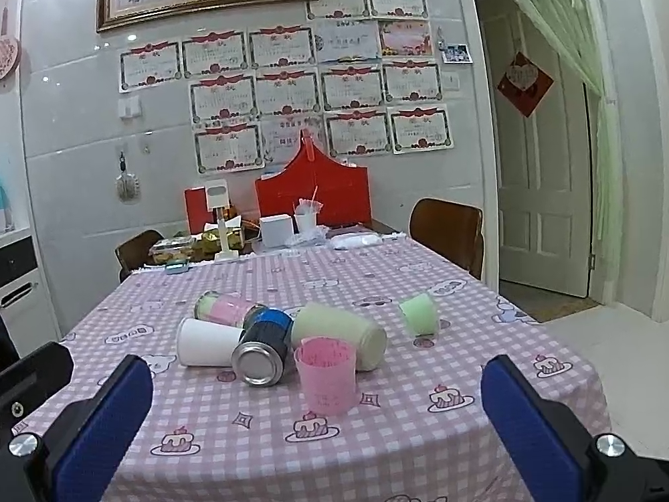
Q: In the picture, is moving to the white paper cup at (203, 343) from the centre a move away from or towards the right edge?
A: away from
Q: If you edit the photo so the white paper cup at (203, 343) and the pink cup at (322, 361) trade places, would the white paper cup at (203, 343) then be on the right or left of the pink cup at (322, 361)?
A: right
